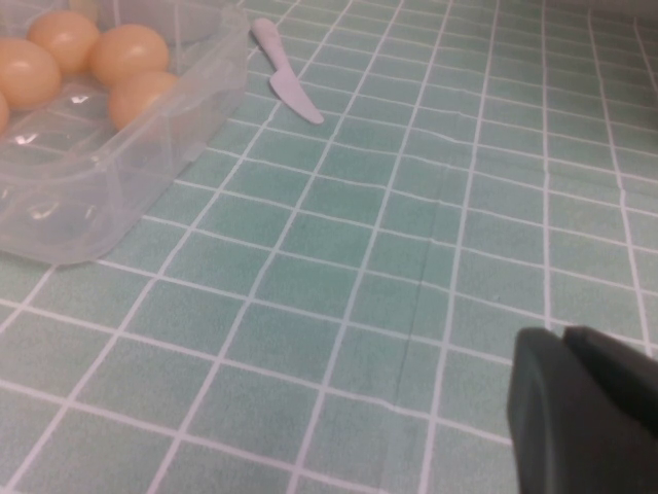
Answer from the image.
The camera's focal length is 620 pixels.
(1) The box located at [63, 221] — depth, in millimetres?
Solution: 293 mm
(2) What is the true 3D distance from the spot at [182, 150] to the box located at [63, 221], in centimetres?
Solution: 9.6 cm
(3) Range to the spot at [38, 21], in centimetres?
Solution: 42.7 cm
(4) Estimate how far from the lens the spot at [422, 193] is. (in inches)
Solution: 15.0 in
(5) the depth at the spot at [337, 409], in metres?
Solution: 0.258 m
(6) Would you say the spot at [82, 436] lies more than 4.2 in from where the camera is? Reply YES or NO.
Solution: YES
